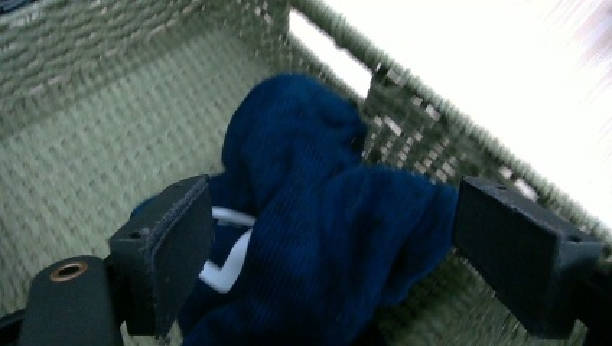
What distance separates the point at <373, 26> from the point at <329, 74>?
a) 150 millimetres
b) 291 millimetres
a)
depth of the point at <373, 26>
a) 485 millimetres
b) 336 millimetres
b)
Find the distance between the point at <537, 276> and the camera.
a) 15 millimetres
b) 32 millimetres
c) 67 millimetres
c)
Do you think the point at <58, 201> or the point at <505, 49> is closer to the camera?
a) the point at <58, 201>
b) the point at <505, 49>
a)
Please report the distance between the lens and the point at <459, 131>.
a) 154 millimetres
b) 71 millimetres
a)
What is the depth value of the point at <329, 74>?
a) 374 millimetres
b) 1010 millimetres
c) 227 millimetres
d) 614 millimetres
c)
